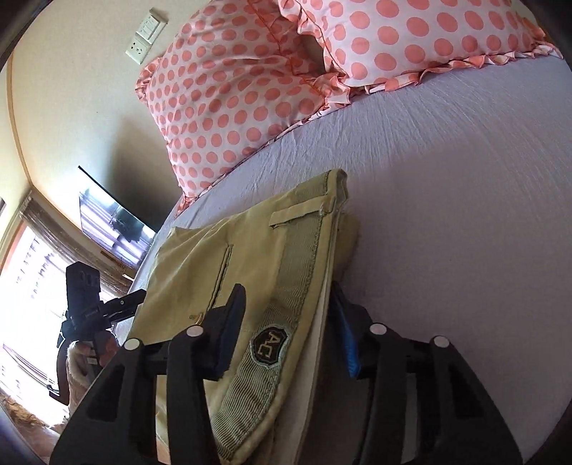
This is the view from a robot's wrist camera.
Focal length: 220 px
Input: How far away does the spot at pixel <313, 87> sit from the point where this was shot?
Output: About 32.0 centimeters.
Input: What distance is the spot at pixel <416, 239> from the camera at?
Output: I'd say 11.0 centimeters.
Input: Could you estimate how far the spot at pixel <332, 357> is from the camera?
Output: Its depth is about 9.8 centimeters.
Input: Which is the more faraway one, the spot at pixel <317, 260> or the spot at pixel <350, 248>?
Output: My answer is the spot at pixel <350, 248>.
Input: How much distance lies between the spot at pixel <317, 260> and the spot at pixel <422, 340>, point to point?
Output: roughly 6.8 centimeters
Input: The spot at pixel <332, 357> and the spot at pixel <409, 146>: distance?
Output: About 16.5 centimeters, straight-line.
